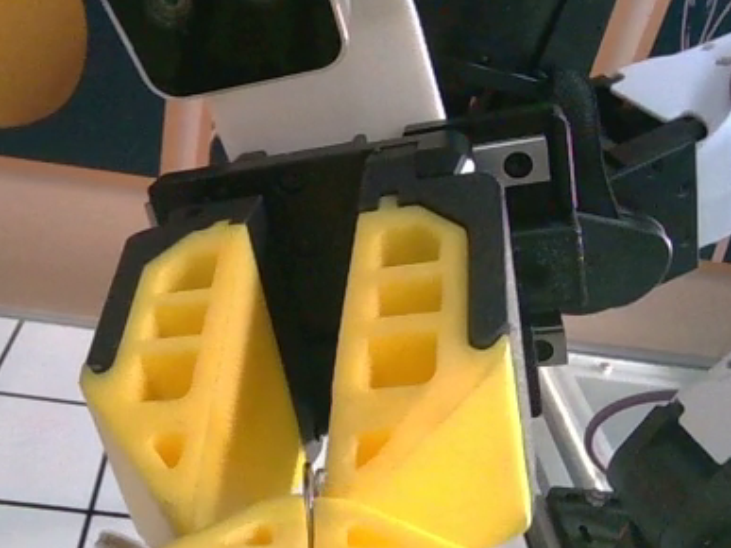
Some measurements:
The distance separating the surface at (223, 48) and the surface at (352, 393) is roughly eight centimetres.
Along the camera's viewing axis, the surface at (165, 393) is twelve centimetres out.
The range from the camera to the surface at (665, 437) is forty-three centimetres.
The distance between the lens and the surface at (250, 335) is thirteen centimetres.
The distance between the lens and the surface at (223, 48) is fifteen centimetres.
